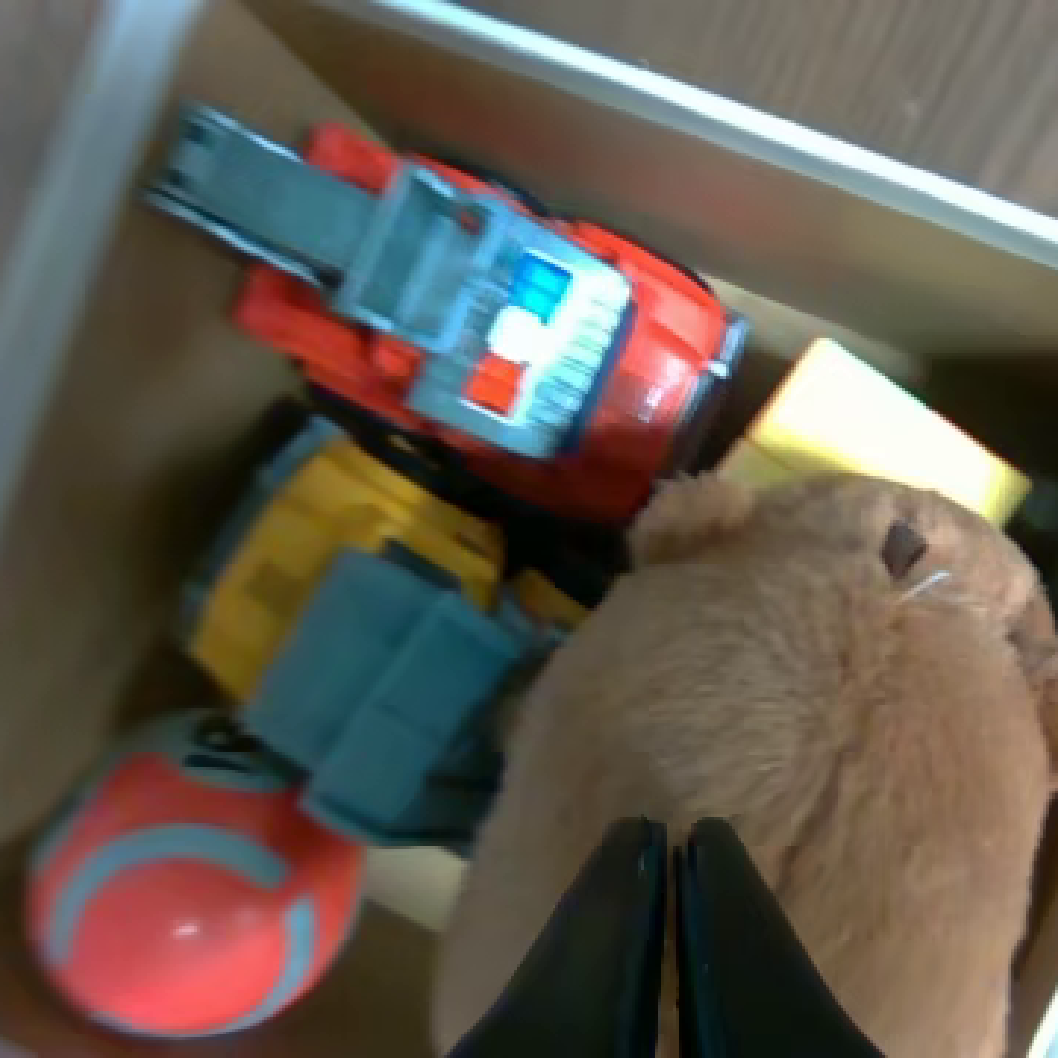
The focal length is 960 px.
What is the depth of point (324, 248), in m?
0.15
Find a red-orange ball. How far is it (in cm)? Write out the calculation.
Position in the image: (192, 900)
Endpoints: (77, 1008), (295, 789)
Size in pixels = √((295 - 77)² + (1008 - 789)²) = 309 px
Physical size ≈ 5.2 cm
Distance = focal length × physical size / size in pixels = 960 × 5.2 / 309 = 16.2 cm
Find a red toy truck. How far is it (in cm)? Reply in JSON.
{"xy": [492, 295], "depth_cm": 16.3}
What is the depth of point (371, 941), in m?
0.23
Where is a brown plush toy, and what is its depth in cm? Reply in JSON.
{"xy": [827, 706], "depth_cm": 10.9}
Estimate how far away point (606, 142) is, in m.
0.15
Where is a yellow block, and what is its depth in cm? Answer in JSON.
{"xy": [889, 442], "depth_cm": 18.1}
